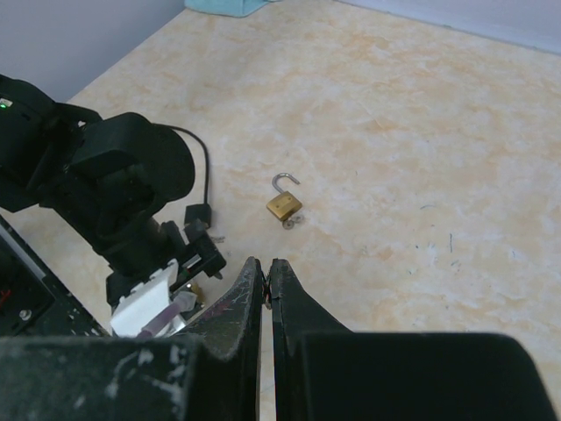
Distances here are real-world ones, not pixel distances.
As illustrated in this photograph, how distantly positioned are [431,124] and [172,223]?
0.39 meters

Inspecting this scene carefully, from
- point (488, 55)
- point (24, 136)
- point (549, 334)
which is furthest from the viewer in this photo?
point (488, 55)

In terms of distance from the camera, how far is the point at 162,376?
0.103 feet

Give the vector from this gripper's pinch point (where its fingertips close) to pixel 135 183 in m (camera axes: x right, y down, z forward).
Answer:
(-0.102, -0.041, 0.126)

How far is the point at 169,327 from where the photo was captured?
0.29 m

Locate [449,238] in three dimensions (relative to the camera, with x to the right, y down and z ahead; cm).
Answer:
(20.0, 3.3, 44.6)

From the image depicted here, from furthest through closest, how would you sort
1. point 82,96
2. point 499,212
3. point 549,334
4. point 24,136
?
point 82,96 > point 499,212 > point 549,334 > point 24,136

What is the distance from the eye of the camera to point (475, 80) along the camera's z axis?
0.57 m

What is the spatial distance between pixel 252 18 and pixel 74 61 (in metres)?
0.37

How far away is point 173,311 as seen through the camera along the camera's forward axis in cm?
29.0

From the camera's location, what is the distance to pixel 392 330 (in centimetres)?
40.2

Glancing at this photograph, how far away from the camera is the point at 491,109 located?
0.54 m

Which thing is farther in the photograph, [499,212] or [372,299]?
[499,212]

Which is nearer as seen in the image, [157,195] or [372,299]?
[157,195]

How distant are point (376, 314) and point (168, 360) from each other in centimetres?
41.2

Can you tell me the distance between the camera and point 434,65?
607 millimetres

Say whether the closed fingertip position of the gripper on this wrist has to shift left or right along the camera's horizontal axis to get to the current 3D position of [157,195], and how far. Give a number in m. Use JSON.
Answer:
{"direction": "left", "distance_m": 0.086}

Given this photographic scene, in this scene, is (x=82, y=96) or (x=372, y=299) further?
(x=82, y=96)

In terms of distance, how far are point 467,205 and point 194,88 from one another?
49.9 centimetres

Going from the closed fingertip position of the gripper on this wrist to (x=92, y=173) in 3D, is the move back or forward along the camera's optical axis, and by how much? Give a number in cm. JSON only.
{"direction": "forward", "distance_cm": 12.4}

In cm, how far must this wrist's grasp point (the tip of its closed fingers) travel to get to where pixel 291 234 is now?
34.0

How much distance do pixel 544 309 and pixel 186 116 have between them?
1.886ft

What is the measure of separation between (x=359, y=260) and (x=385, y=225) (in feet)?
0.18

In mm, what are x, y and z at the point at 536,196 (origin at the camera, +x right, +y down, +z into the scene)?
(309, -17, 454)

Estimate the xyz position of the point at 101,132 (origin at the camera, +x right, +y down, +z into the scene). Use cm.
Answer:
(-12.7, -5.5, 26.8)

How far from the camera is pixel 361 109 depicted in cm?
58.4

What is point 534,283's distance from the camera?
400 millimetres
